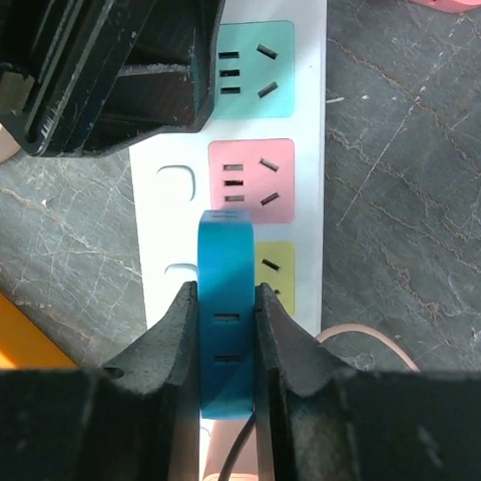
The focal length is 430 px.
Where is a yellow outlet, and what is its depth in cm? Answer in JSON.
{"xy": [273, 253], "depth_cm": 18.2}
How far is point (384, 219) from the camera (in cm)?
20.5
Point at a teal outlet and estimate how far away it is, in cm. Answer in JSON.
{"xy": [256, 47], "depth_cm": 15.9}
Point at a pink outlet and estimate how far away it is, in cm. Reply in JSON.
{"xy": [253, 164], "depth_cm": 17.1}
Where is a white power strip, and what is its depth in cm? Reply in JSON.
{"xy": [199, 170], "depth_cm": 17.4}
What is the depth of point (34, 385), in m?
0.034
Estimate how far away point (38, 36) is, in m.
0.086
